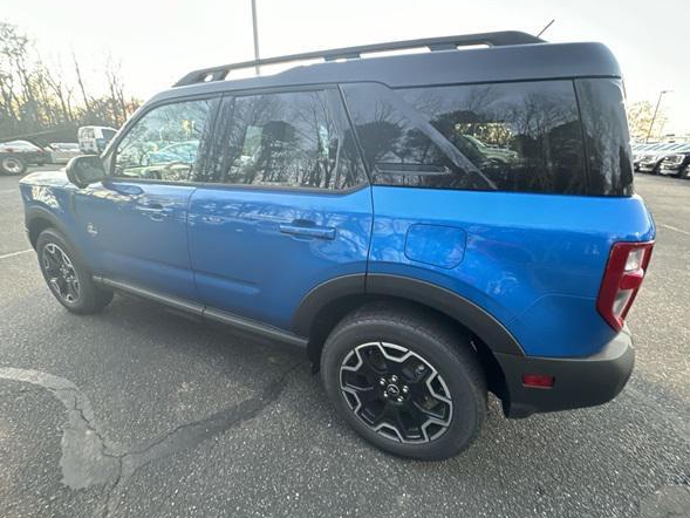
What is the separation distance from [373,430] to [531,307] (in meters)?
1.05

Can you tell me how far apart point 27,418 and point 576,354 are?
2.88 metres

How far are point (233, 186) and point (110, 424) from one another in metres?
1.53

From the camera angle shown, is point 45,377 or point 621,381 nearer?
point 621,381

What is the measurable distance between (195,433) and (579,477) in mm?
1989

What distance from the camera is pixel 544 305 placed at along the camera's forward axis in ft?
4.53

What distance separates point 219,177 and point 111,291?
1.69 m

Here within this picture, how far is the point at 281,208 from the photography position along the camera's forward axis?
1.78m

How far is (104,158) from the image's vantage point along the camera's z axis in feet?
8.51

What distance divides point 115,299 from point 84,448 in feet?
6.44

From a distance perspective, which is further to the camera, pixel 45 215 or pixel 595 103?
pixel 45 215

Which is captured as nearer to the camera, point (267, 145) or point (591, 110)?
point (591, 110)

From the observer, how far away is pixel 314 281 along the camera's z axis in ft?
5.86

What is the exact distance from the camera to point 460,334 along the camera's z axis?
1.66 m

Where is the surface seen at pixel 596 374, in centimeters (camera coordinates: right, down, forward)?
(101, 46, 145)

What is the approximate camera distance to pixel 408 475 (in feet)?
5.83

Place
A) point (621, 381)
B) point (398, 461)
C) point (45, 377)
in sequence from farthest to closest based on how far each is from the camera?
point (45, 377)
point (398, 461)
point (621, 381)

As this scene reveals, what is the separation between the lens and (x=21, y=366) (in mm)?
2487

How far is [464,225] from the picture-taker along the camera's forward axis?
55.0 inches

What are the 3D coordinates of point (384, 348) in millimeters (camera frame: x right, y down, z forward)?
(192, 432, 1721)

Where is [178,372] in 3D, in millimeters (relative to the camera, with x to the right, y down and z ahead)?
(-1163, 787, 2456)

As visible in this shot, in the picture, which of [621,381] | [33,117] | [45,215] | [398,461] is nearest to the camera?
[621,381]

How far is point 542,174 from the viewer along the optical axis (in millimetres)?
1341
